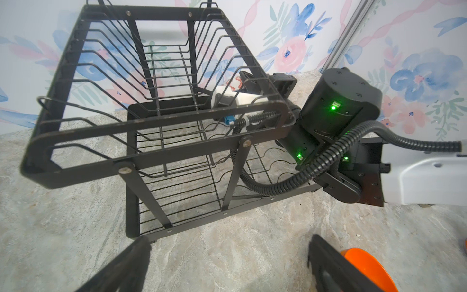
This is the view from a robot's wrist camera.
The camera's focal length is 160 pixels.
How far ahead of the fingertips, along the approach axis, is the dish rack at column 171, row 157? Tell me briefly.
Looks like 0.063 meters.
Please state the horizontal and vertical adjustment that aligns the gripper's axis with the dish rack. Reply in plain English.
0.049 meters to the left and 0.018 meters up to line up with the dish rack.
